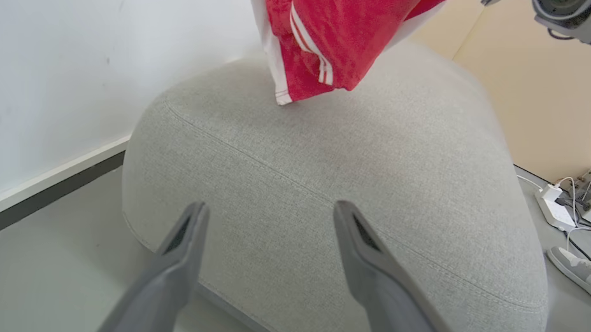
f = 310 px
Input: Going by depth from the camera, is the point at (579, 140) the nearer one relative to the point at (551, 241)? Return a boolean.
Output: False
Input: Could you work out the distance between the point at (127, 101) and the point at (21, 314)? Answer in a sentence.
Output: Measured point to point, the point at (127, 101) and the point at (21, 314) are 434 millimeters apart.
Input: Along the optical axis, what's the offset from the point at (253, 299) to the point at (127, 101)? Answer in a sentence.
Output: Compared with the point at (253, 299), the point at (127, 101) is farther from the lens by 235 millimeters.
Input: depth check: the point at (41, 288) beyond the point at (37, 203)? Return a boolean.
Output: False
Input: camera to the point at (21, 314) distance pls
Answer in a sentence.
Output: The z-distance from the camera to the point at (21, 314) is 402 millimeters.
